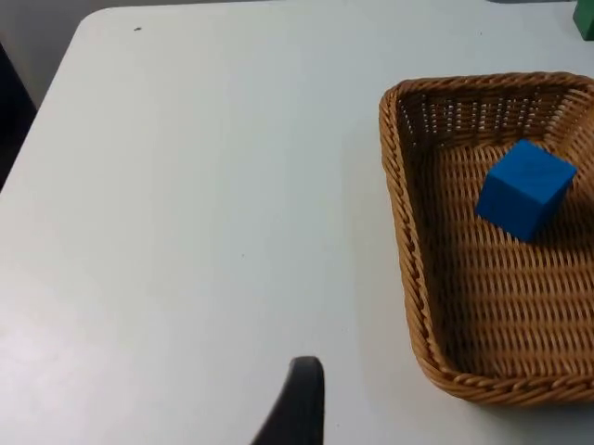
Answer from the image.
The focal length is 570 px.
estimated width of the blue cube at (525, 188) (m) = 0.06
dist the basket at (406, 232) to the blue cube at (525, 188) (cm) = 10
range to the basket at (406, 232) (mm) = 413
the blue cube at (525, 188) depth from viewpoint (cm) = 43
